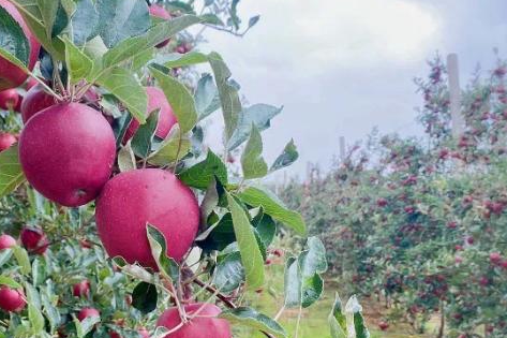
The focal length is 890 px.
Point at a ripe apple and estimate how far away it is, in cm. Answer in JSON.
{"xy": [68, 152], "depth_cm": 72.4}
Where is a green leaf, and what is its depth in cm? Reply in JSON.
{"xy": [147, 40], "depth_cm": 69.1}
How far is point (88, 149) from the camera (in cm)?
73.2
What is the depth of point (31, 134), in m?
0.740
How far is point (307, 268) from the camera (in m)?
0.850
